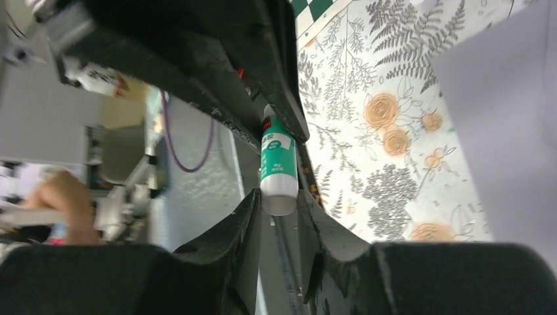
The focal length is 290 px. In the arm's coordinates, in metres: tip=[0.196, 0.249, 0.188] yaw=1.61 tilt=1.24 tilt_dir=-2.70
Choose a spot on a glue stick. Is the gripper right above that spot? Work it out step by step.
Glue stick: at (279, 170)
Going straight down, the gripper lands at: (426, 202)
Gap right in the picture ≈ 0.007 m, after correcting for the viewing angle (in raw pixels, the point is left of the landing spot)
Gap up in the picture ≈ 0.012 m
Picture right, in the arm's axes = (cos(yaw), sin(yaw)) = (cos(1.61), sin(1.61)) = (-0.039, 0.999)
Picture up, in the arm's axes = (-sin(yaw), cos(yaw)) = (-0.999, -0.039)
Move = gap right * picture right + gap up * picture up = 0.007 * (-0.039, 0.999) + 0.012 * (-0.999, -0.039) = (-0.012, 0.007) m
New position = tip + move = (0.196, 0.249) + (-0.012, 0.007) = (0.184, 0.256) m
Length of the move = sqrt((-0.012)^2 + 0.007^2) = 0.014 m
Lined up (within 0.02 m)? 0.014 < 0.02, so yes
